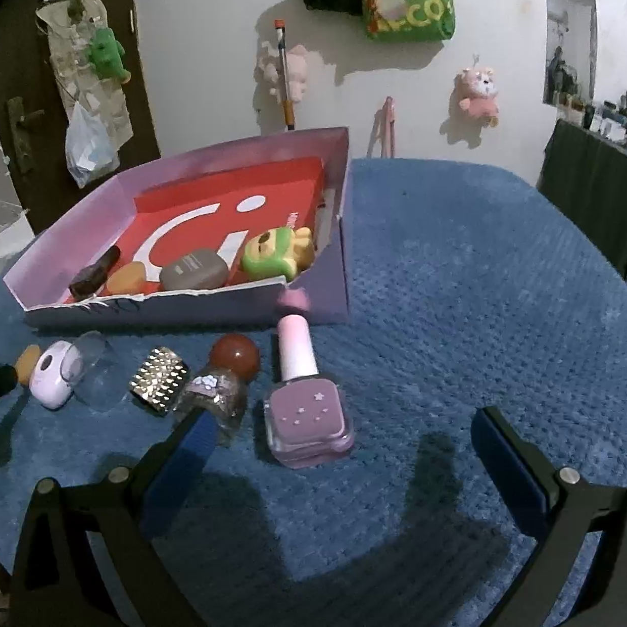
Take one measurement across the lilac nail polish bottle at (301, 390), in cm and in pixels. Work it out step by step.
Real size: about 3.1 cm
Opposite edges: (264, 404), (332, 380)
Apparent size = sqrt((332 - 264)^2 + (404 - 380)^2) = 72 px
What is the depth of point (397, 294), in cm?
19.3
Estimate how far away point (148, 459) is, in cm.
6.9
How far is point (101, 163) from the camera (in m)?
0.681
